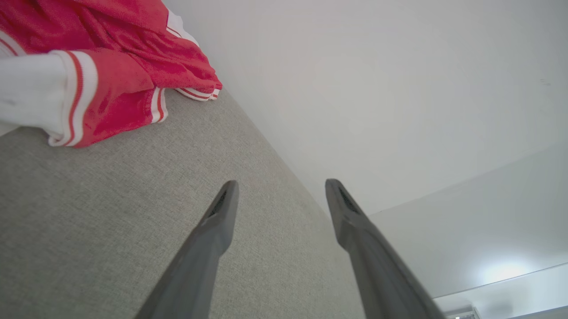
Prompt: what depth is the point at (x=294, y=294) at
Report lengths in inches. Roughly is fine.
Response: around 11 inches

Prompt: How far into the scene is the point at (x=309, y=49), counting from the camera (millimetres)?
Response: around 488 millimetres

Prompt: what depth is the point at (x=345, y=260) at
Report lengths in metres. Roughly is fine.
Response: around 0.45 metres

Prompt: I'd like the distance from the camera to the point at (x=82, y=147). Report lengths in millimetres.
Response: around 148 millimetres

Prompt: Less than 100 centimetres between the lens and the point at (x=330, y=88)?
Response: yes

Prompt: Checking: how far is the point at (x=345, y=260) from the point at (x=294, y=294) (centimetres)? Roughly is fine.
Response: around 22 centimetres

